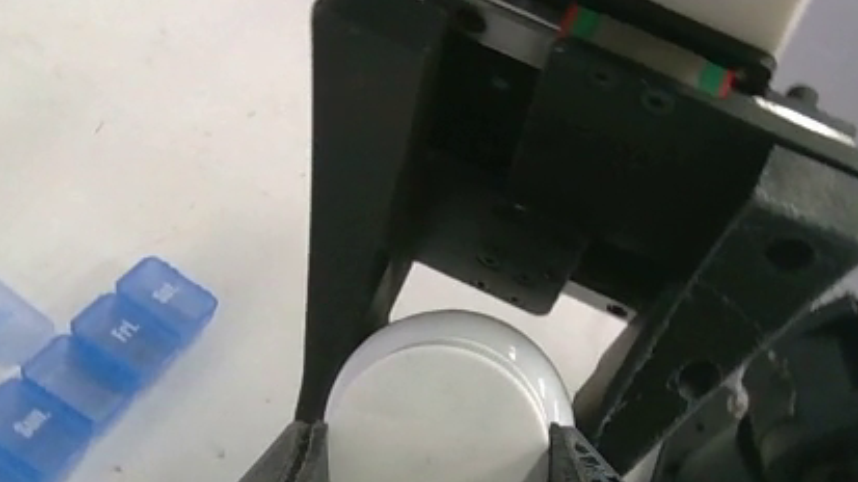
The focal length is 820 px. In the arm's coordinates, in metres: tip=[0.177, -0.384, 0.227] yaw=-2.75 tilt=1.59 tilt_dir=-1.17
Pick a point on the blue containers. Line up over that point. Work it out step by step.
Blue containers: pixel (30, 431)
Going straight down, the gripper lands at: (446, 443)
Error right in the image: about -0.091 m
Error up in the image: about 0.085 m
Image right, in the arm's axes = (cos(yaw), sin(yaw)) = (cos(-2.75), sin(-2.75)) = (-0.924, -0.382)
Image up, in the arm's axes = (-sin(yaw), cos(yaw)) = (0.382, -0.924)
Move = error right * image right + error up * image up = -0.091 * (-0.924, -0.382) + 0.085 * (0.382, -0.924) = (0.117, -0.044) m
Target = tip + move = (0.177, -0.384) + (0.117, -0.044) = (0.294, -0.428) m
Length of the move = sqrt(0.117^2 + (-0.044)^2) = 0.125 m
Lined up before the move (within 0.02 m)? 0.125 >= 0.02, so no
